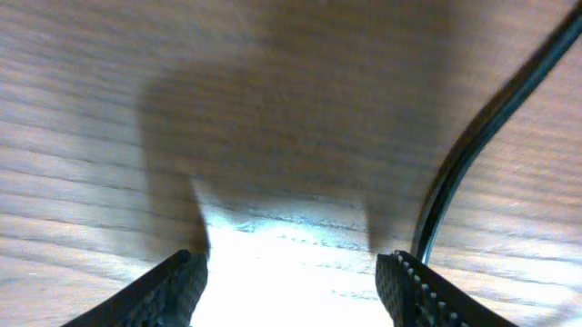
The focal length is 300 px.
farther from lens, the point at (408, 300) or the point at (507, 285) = point at (507, 285)
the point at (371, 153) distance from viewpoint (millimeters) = 95
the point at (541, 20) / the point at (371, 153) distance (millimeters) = 63
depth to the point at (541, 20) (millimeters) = 87
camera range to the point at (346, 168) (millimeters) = 95
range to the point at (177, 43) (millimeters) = 79
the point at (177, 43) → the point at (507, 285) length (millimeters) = 149
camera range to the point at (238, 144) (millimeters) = 90
